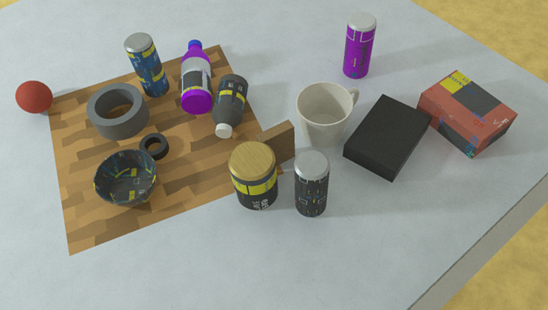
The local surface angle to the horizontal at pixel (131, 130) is 90 deg.
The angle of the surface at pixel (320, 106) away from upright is 7 deg.
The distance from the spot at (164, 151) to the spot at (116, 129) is 0.10 m.
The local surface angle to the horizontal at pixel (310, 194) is 90 deg.
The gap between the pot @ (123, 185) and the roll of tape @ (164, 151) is 0.01 m.
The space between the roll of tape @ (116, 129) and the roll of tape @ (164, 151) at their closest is 0.03 m.
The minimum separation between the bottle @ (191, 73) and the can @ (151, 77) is 0.03 m.
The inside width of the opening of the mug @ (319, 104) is 0.10 m.
